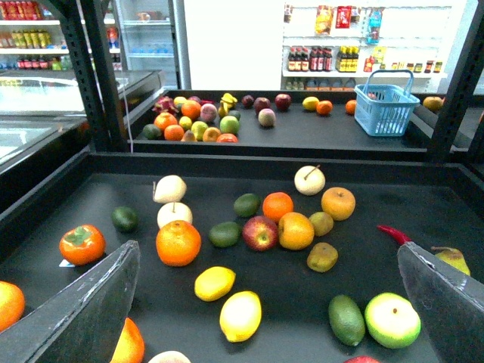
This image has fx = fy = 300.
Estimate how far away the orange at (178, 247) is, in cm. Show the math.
Real size ≈ 9.8 cm
Opposite edges: (178, 220), (178, 266)
Size in pixels = 266 - 220 = 46 px
Distance from the camera = focal length · real size / size in pixels = 300 · 9.8 / 46 = 63.9 cm
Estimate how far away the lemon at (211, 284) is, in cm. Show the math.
Real size ≈ 7.7 cm
Opposite edges: (199, 297), (228, 268)
Size in pixels = √((228 - 199)² + (297 - 268)²) = 41 px
Distance from the camera = focal length · real size / size in pixels = 300 · 7.7 / 41 = 56.3 cm
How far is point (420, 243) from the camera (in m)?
0.739
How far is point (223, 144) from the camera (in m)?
1.161
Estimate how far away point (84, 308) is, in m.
0.070
